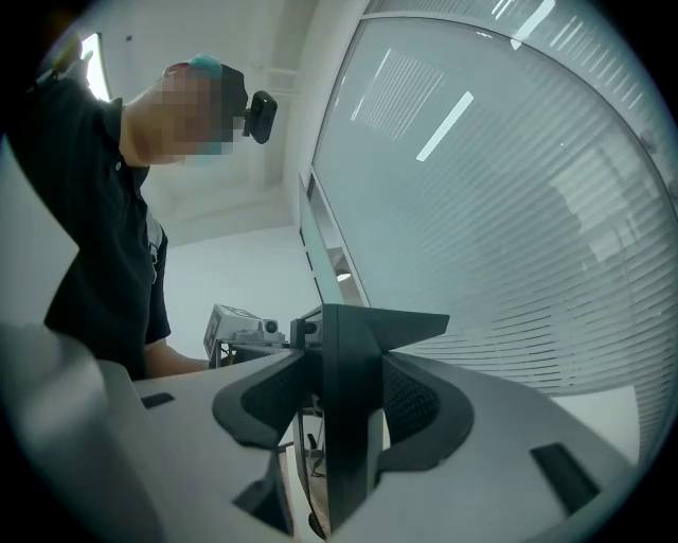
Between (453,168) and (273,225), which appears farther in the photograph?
(273,225)

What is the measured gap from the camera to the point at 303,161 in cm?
126.7

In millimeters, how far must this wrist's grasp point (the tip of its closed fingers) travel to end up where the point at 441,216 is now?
481

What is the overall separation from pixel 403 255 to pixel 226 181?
2577 millimetres

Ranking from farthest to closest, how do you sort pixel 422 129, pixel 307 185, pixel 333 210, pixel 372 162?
pixel 307 185
pixel 333 210
pixel 372 162
pixel 422 129

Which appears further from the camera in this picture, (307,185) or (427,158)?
(307,185)

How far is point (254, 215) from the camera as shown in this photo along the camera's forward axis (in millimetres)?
1904

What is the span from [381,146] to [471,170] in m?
0.37

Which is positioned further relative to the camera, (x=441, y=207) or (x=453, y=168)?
(x=441, y=207)

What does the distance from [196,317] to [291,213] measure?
1.71m

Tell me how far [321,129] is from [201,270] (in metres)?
1.87

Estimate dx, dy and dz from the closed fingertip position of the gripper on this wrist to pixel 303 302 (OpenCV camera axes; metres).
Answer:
(-0.394, 0.294, 1.596)

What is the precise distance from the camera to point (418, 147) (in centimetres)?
40.0

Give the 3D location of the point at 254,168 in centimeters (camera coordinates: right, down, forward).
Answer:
(-116.0, -139.8, 180.2)

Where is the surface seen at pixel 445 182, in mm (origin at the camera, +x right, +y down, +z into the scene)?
(296, -248, 369)

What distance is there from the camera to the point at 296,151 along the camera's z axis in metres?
1.39

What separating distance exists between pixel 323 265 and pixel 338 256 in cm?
17.3

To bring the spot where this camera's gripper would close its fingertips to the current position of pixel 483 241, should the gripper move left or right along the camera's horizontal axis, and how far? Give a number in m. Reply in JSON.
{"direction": "right", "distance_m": 0.368}

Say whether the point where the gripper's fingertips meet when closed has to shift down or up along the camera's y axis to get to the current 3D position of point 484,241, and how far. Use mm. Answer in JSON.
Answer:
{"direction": "up", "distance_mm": 128}

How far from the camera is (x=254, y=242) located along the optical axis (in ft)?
5.84

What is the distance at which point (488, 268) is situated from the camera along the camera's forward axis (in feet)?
1.05

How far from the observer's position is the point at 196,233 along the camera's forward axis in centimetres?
162.7

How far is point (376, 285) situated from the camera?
77.1 centimetres

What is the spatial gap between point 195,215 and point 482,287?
284.4 centimetres

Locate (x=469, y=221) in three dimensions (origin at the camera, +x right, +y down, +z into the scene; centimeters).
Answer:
(33.8, -13.0, 34.1)

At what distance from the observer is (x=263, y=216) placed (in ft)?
6.33

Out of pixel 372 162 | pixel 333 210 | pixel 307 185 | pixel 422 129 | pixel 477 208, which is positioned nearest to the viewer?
pixel 477 208
